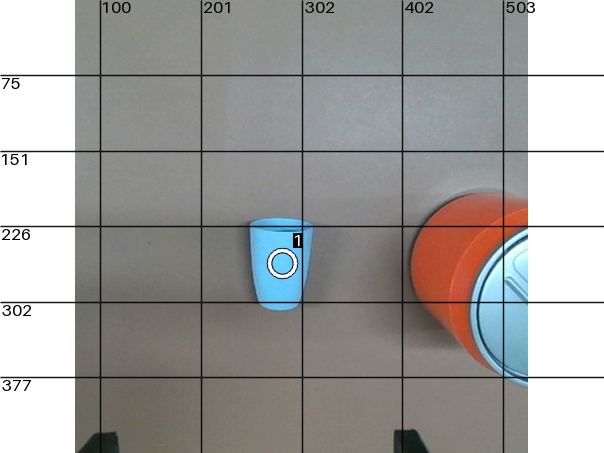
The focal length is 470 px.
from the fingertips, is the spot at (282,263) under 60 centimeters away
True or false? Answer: True.
